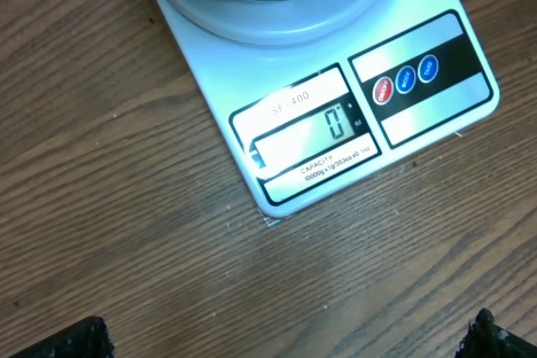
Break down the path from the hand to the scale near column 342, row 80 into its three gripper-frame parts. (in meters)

0.027 meters to the right, 0.045 meters up and 0.143 meters forward to reach the scale near column 342, row 80.

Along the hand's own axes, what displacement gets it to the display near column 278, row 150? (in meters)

Estimate: 0.008 meters to the left, 0.011 meters up and 0.124 meters forward.

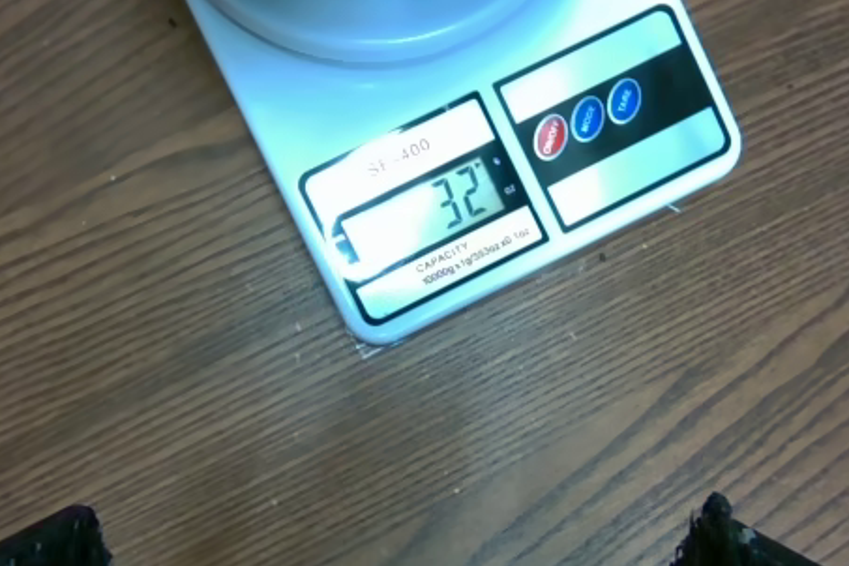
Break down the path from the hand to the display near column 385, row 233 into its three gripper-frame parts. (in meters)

0.006 meters to the left, 0.011 meters up and 0.125 meters forward to reach the display near column 385, row 233.

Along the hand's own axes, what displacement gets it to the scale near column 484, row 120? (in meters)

Estimate: 0.027 meters to the right, 0.045 meters up and 0.143 meters forward.

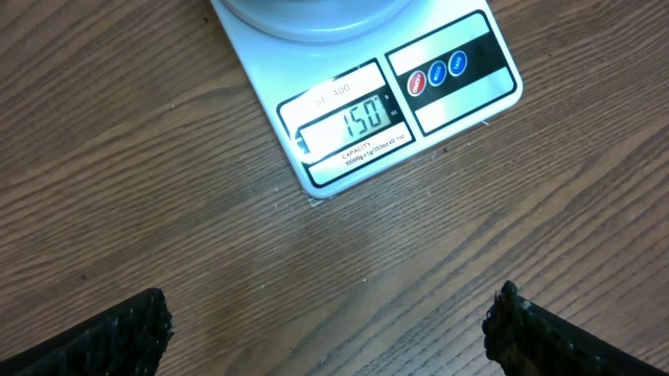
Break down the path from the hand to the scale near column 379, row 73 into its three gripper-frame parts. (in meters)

0.027 meters to the right, 0.045 meters up and 0.144 meters forward to reach the scale near column 379, row 73.

